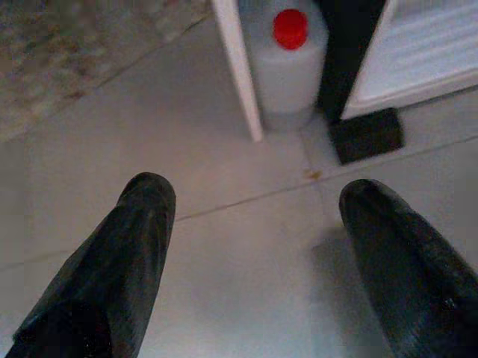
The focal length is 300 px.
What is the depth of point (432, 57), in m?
0.466
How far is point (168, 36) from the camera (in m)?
0.664
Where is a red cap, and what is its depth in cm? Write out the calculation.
Pixel: (291, 22)
Endpoints: (273, 29), (307, 29)
Size in pixels = 307 - 273 = 34 px
Actual size ~ 3.7 cm
Distance = focal length * actual size / size in pixels = 300 * 3.7 / 34 = 32.6 cm
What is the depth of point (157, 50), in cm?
66.2
